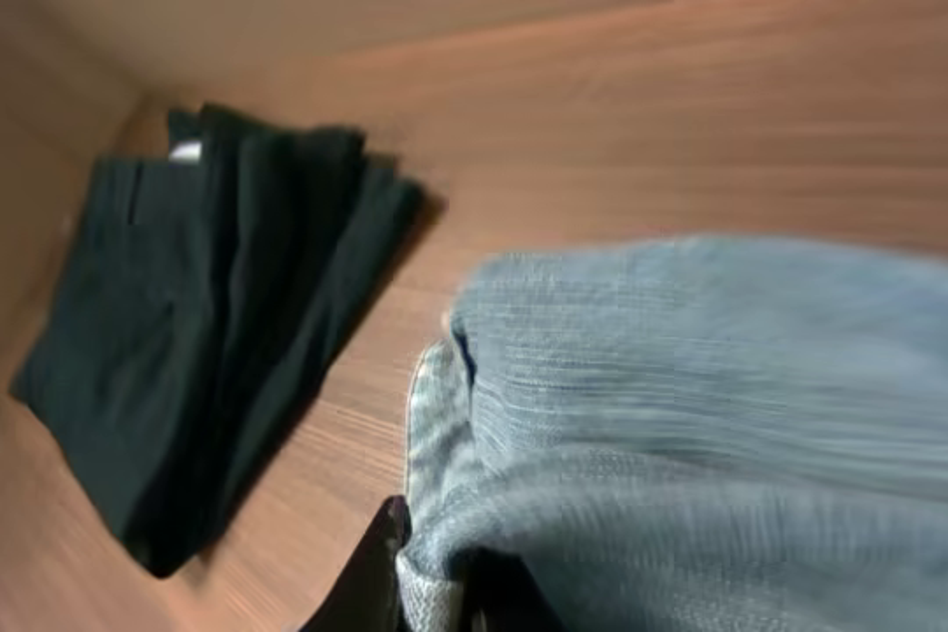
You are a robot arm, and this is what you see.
am i left of the denim near (708, 406)
Answer:
Yes.
Tell me whether the jaws would still fall short of the black garment near (232, 251) once pushed 55 cm along their axis.
Answer:
No.
How far into the scene is the denim near (708, 406), counting from the camera? (in cm) Roughly is fine. Digits only.
Answer:
18
In the left-right direction, how far is the black garment near (232, 251) from the fingers? (in cm) Roughly is fine. Digits only. Count right as positive.
Answer:
-12
